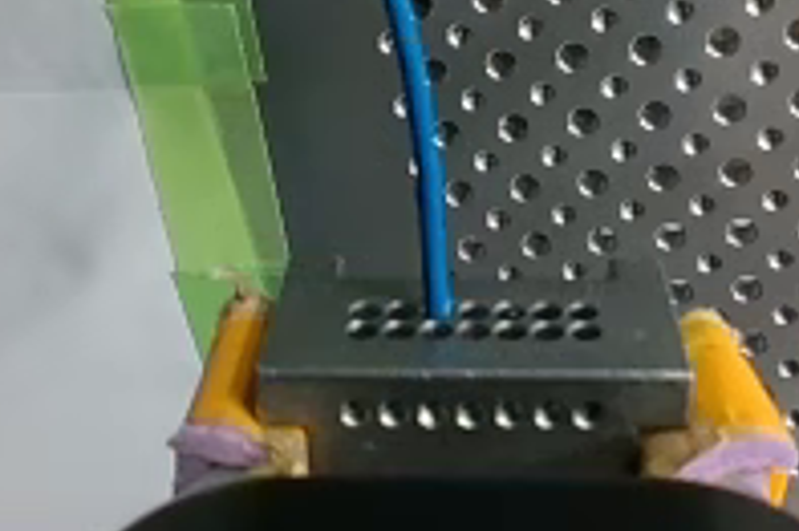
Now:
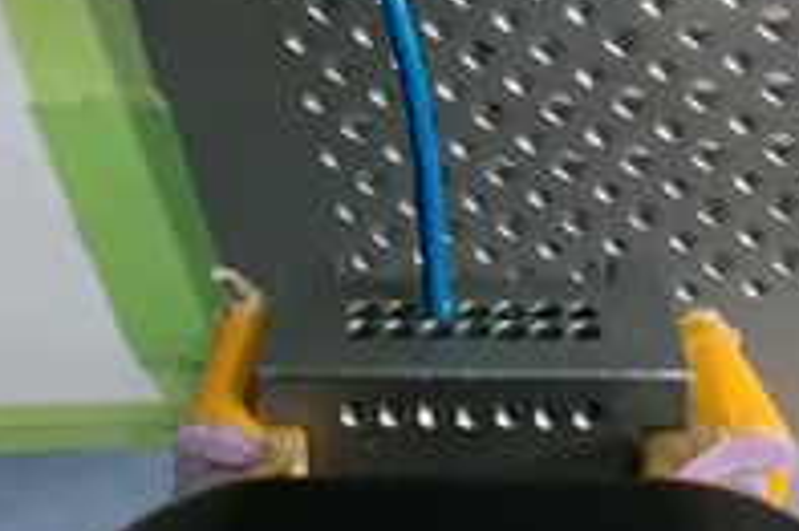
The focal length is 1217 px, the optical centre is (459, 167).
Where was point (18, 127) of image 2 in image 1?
[157, 292]
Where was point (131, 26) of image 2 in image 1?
[274, 205]
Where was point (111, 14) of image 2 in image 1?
[256, 193]
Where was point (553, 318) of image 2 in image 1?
on the gripper
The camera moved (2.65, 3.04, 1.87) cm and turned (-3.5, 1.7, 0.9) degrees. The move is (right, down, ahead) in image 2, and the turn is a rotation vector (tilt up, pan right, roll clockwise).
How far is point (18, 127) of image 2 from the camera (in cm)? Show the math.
Match in image 1: (157, 292)
Lens distortion: small
With the camera's turn undone = (157, 292) rotated by (3.5, -1.7, -0.9) degrees = (121, 223)
Disparity in x = 121 - 18 = 103 px
Pixels from centre = 121 - 459 = -338 px
Depth = (focal length * move right - pixels from centre * move ahead) / disparity = (1217 * 2.65 - (-338) * 1.87) / 103 = (3225.05 - (-632.06)) / 103 = 3857.11 / 103 = 37.4 cm
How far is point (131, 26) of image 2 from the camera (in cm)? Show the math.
Match in image 1: (274, 205)
Lens distortion: small
With the camera's turn undone = (274, 205) rotated by (3.5, -1.7, -0.9) degrees = (237, 134)
Disparity in y = 134 - 26 = 108 px
Pixels from centre = 134 - 167 = -33 px
Depth = (focal length * move down - pixels from centre * move ahead) / disparity = (1217 * 3.04 - (-33) * 1.87) / 108 = (3699.68 - (-61.71)) / 108 = 3761.39 / 108 = 34.8 cm
